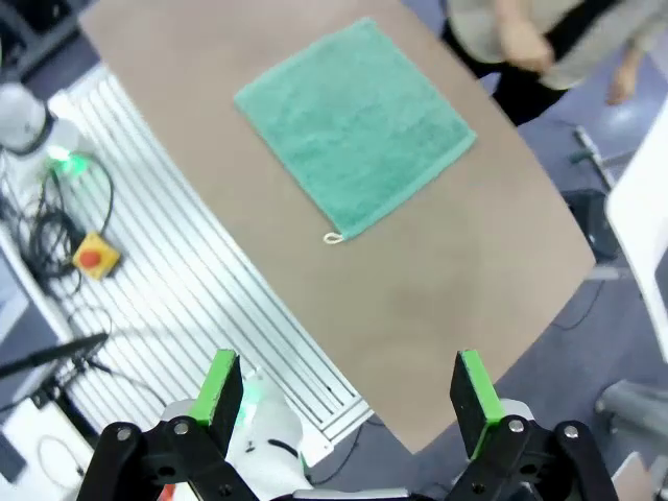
### What distance is there between the towel located at (355, 124) and the surface at (141, 261)? A rough figure will do.
513 mm

### What distance is there between the surface at (99, 47) and the surface at (551, 309)? A rough figure will do.
1107 mm

### What distance is there between the surface at (300, 462) and the surface at (591, 239)? A rough figure will do.
1365 mm

### What distance is there between the surface at (102, 386) and the surface at (29, 240)? A rough figure will do.
370 mm

### From where the camera is, is the surface at (99, 47) the more distant one compared to the surface at (102, 386)? Yes or no?
No

### Nearer to camera: the towel located at (355, 124), or the surface at (591, 239)?
The towel located at (355, 124)

### i need the depth for the surface at (300, 462)
A rough figure will do.
557 mm

### Depth of the surface at (551, 309) from the viewer? A rough figure will do.
708 mm

